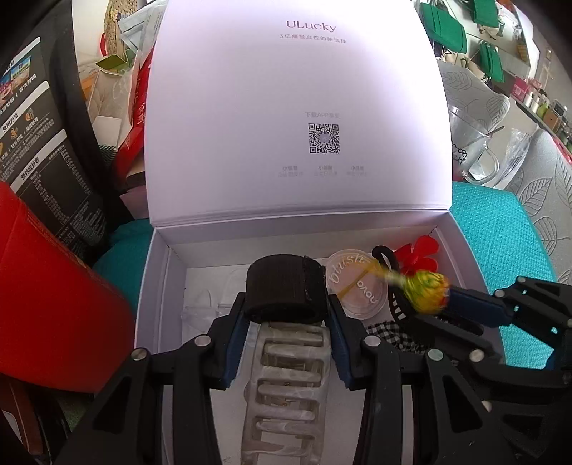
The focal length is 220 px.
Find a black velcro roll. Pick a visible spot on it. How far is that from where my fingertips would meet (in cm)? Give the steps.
Where the fingertips would meet: pixel (284, 299), depth ≈ 13.1 cm
Black velcro roll: pixel (285, 286), depth ≈ 9.4 cm
Forward = object depth − fingertip depth = 9.4 − 13.1 = -3.7 cm
Right of the fingertips ≈ 0.0 cm
Down from the fingertips ≈ -1.5 cm
Straight-line distance = √(forward² + right² + down²) = √((-3.7)² + 0.0² + (-1.5)²) = 4.0 cm
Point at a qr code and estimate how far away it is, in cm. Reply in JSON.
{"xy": [324, 136], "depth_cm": 11.5}
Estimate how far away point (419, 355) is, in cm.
6.6
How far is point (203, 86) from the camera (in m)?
0.100
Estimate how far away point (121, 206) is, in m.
0.171
